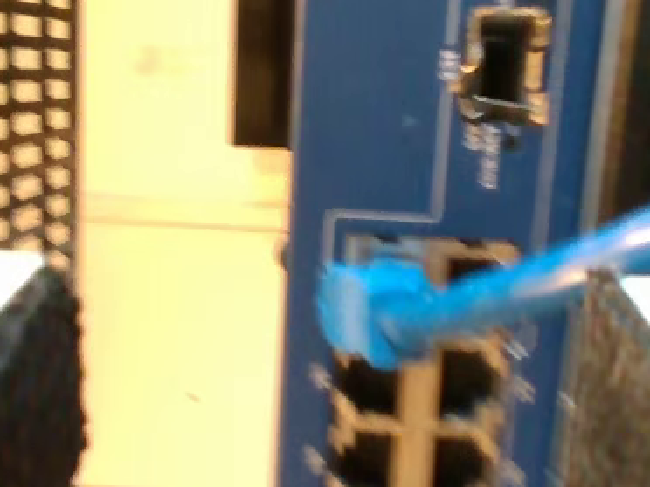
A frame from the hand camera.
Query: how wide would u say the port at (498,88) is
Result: About 0.011 metres.
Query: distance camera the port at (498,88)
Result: About 0.151 metres.
